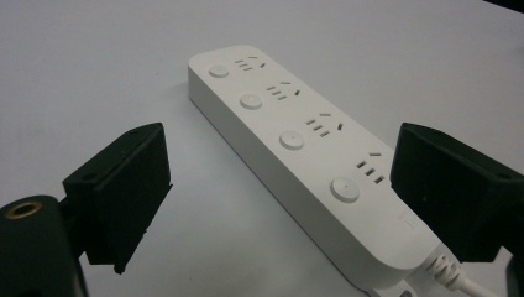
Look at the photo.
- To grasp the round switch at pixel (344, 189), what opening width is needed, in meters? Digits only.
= 0.015
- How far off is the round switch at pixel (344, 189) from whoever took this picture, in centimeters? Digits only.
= 13.7
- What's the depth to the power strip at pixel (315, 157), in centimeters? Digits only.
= 15.4
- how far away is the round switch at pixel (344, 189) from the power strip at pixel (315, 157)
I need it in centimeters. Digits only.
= 2.6
